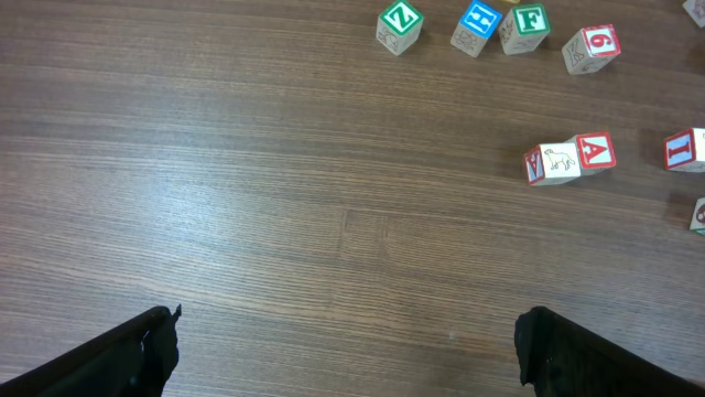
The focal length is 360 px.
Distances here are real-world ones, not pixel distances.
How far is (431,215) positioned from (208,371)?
0.226 meters

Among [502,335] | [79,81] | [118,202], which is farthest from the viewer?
[79,81]

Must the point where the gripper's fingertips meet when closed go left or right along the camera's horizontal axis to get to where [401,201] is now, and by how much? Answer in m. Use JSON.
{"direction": "right", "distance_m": 0.043}

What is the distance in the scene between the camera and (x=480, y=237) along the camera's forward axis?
311 millimetres

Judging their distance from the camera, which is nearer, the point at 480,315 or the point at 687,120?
the point at 480,315

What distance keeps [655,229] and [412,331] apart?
0.766 ft

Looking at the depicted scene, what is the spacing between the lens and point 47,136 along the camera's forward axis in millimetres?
330

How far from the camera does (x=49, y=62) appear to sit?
346 mm

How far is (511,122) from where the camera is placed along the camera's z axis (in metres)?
0.333

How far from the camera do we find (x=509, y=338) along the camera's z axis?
0.294 meters

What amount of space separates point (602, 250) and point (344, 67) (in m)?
0.285

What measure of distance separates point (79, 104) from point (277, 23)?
20.3 centimetres

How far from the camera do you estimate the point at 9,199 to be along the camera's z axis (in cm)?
31.7

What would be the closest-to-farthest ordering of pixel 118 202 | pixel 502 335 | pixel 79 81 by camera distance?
1. pixel 502 335
2. pixel 118 202
3. pixel 79 81

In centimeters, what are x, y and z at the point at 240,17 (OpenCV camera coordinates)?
(-11.4, -18.3, 35.6)

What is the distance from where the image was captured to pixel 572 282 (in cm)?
30.3

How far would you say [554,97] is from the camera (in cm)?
33.8

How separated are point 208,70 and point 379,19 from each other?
16.9 centimetres

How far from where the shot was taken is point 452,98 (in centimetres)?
33.8

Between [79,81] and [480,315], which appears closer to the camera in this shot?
[480,315]

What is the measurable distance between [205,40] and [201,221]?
180 millimetres

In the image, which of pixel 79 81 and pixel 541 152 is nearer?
pixel 541 152

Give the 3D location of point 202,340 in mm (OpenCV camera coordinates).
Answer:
(-125, 116, 293)

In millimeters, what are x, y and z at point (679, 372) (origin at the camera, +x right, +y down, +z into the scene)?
(264, 140, 288)

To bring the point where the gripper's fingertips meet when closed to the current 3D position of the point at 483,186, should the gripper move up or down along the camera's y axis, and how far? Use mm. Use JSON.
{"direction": "up", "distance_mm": 45}

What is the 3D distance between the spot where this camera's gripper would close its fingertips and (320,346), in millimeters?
217

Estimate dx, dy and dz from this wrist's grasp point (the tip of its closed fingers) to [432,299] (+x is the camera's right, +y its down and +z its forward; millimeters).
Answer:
(67, 50, 205)
